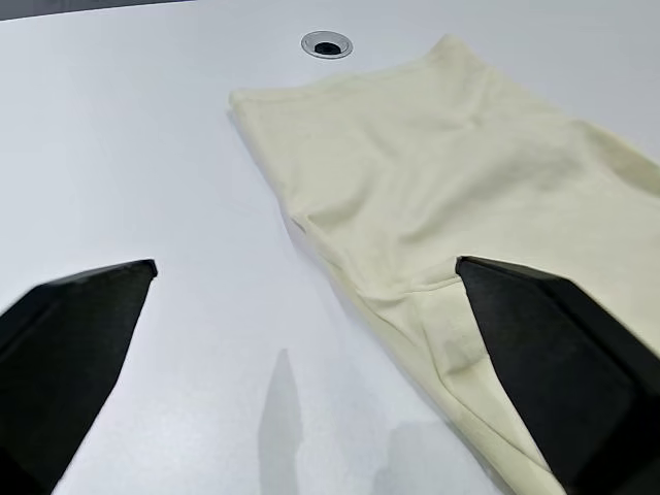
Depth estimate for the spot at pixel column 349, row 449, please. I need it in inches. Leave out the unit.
6.3
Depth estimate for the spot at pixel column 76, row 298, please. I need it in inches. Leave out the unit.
2.7
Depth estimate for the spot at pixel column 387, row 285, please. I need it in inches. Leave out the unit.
7.9
